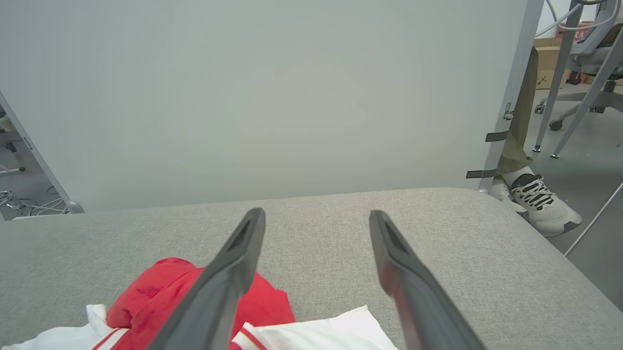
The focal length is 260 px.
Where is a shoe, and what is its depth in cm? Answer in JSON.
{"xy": [553, 218], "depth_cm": 72.2}
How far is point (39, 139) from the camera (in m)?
0.69
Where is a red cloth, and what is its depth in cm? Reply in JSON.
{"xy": [142, 308], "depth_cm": 22.2}
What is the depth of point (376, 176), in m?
0.65
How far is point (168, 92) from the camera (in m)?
0.59
